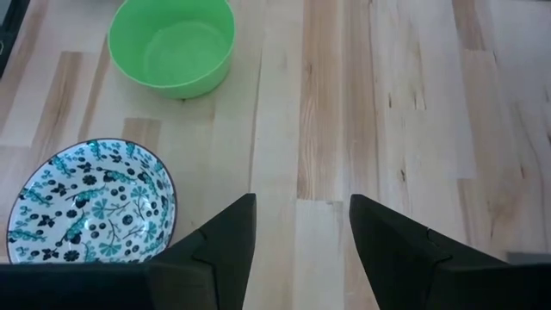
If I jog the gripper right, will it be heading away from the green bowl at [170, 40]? Yes.
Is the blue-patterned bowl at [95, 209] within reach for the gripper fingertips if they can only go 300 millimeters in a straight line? Yes.
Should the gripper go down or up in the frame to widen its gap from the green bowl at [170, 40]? Down.
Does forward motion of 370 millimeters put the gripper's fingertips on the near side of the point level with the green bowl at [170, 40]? No.
